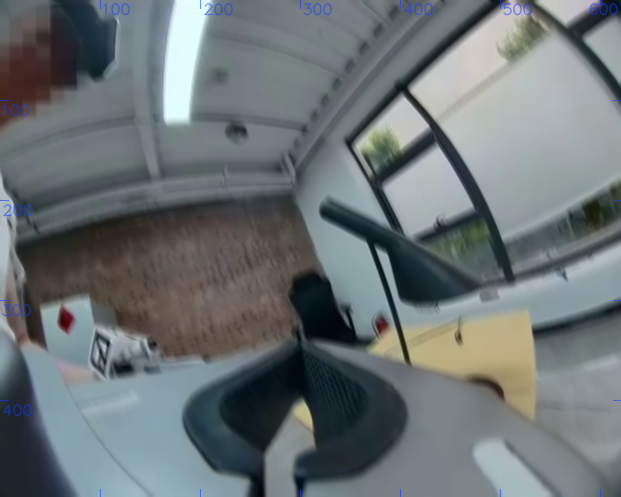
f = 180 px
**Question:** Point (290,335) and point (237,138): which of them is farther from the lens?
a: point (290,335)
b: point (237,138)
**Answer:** a

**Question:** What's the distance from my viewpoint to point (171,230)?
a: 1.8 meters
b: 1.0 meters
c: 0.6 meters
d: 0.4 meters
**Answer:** a

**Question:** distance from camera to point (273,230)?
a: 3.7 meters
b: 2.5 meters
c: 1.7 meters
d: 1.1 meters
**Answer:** b

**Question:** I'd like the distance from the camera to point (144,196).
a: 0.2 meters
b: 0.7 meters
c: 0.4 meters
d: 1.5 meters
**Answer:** d

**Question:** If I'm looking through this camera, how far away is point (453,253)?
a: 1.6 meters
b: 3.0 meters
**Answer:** a

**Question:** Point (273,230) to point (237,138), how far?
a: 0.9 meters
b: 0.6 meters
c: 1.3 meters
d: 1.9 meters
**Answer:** c

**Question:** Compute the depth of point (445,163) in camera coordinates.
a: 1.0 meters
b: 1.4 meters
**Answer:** b

